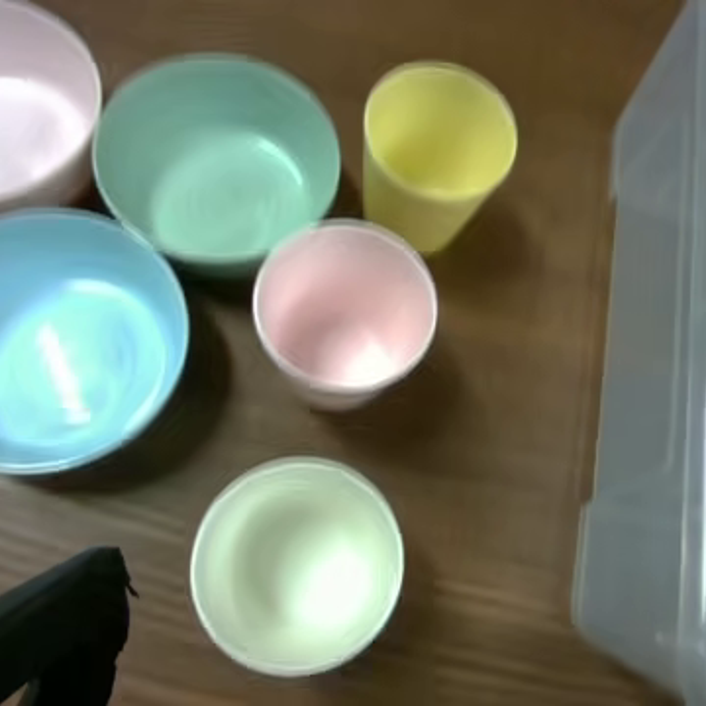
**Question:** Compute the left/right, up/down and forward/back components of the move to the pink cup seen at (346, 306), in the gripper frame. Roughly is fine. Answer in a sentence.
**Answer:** The fingertips will meet the pink cup seen at (346, 306) after a gripper-frame move of 0.05 m to the left, 0.05 m down and 0.24 m forward.

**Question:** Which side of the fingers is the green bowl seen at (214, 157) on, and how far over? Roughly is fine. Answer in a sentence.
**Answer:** That's 0.13 m to the left.

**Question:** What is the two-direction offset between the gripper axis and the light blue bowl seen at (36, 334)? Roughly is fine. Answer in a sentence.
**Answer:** It's 0.20 m to the left and 0.06 m down.

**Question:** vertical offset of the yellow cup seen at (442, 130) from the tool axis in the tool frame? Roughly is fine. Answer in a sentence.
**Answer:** The up/down move of the end effector in its own frame that lines it up with the yellow cup seen at (442, 130) is 0.03 m up.

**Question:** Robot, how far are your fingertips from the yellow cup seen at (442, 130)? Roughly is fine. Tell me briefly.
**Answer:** Estimated at 0.30 m.

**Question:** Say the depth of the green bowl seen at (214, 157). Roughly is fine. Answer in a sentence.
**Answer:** I'd say 0.37 m.

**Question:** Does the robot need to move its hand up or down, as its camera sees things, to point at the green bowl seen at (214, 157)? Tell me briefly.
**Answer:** Up.

